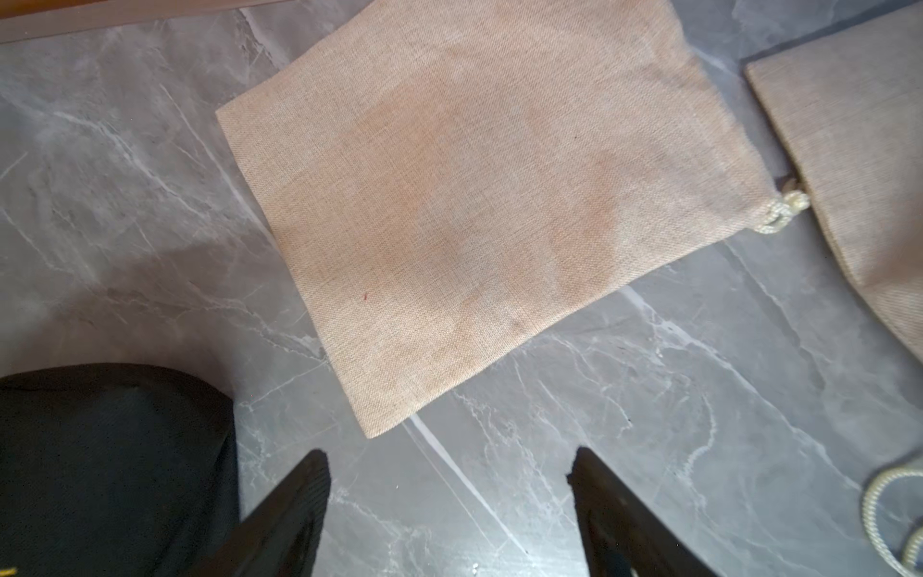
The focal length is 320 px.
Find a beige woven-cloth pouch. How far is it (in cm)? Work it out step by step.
Location: (485, 157)
Endpoints: (289, 266), (685, 46)
Apparent size = √((685 − 289)² + (266 − 46)²) = 453 px
Actual size ≈ 24.1 cm
Distance from the camera = focal length × actual size / apparent size = 320 × 24.1 / 453 = 17.0 cm
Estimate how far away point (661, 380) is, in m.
0.165
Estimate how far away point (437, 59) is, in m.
0.188
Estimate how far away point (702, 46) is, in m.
0.173
